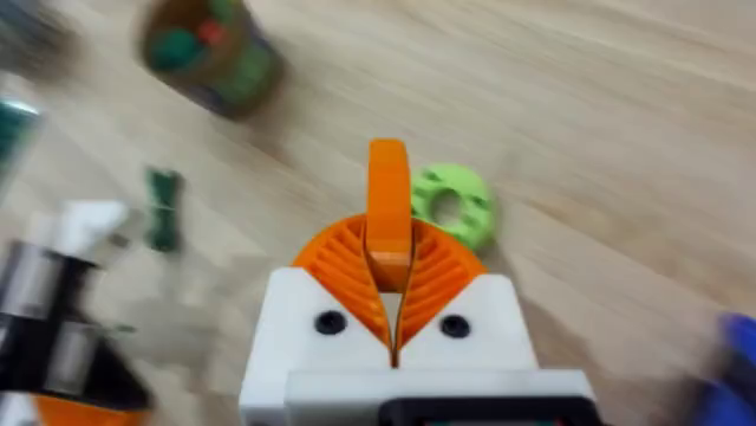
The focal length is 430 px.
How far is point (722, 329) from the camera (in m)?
0.323
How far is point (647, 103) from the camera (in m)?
0.398
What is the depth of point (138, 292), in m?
0.519
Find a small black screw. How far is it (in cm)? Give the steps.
Pixel: (332, 320)
Opposite edges: (314, 322), (346, 322)
Size in the image = 346 − 314 = 32 px
Actual size ≈ 1.2 cm
Depth = focal length × actual size / size in the image = 430 × 1.2 / 32 = 16.1 cm
